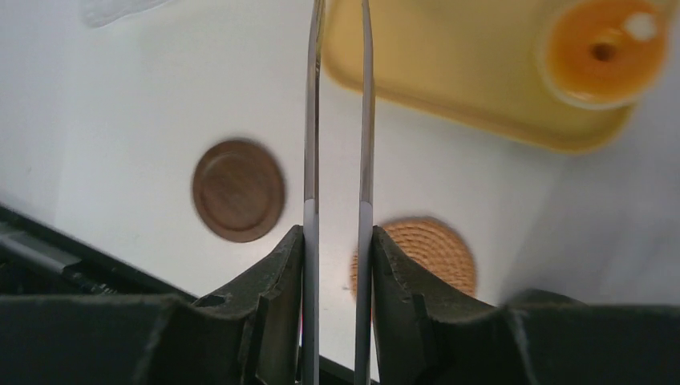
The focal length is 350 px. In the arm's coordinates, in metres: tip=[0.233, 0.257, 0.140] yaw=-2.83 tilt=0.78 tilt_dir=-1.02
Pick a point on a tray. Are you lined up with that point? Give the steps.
Tray: at (454, 46)
Going straight down, the gripper lands at: (378, 191)
Offset right in the picture ≈ 0.054 m
Offset up in the picture ≈ 0.109 m
Picture right, in the arm's axes = (cos(yaw), sin(yaw)) = (cos(-2.83), sin(-2.83)) = (-0.952, -0.307)
Picture up, in the arm's axes = (-sin(yaw), cos(yaw)) = (0.307, -0.952)
Move = offset right · picture right + offset up · picture up = 0.054 · (-0.952, -0.307) + 0.109 · (0.307, -0.952) = (-0.018, -0.120) m
New position = tip + move = (0.233, 0.257) + (-0.018, -0.120) = (0.215, 0.137) m
Distance to move = √((-0.018)² + (-0.120)²) = 0.121 m
Lined up (within 0.02 m)? 0.121 ≥ 0.02, so no
